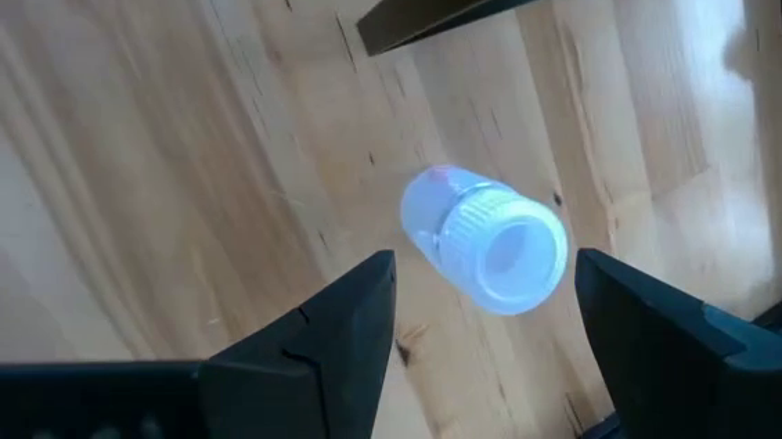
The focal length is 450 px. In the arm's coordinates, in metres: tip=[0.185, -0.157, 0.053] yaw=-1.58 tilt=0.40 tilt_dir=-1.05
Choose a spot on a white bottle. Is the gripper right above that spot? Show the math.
White bottle: pixel (489, 236)
Where the gripper would land: (486, 260)
Offset right in the picture ≈ 0.001 m
Offset up in the picture ≈ 0.006 m
Picture right, in the arm's axes = (cos(yaw), sin(yaw)) = (cos(-1.58), sin(-1.58)) = (-0.009, -1.000)
Picture up, in the arm's axes = (-sin(yaw), cos(yaw)) = (1.000, -0.009)
Move = offset right × picture right + offset up × picture up = 0.001 × (-0.009, -1.000) + 0.006 × (1.000, -0.009) = (0.006, -0.001) m
Target = tip + move = (0.185, -0.157) + (0.006, -0.001) = (0.191, -0.158) m
Distance to move = √(0.006² + (-0.001)²) = 0.006 m
Lined up (within 0.02 m)? 0.006 < 0.02, so yes
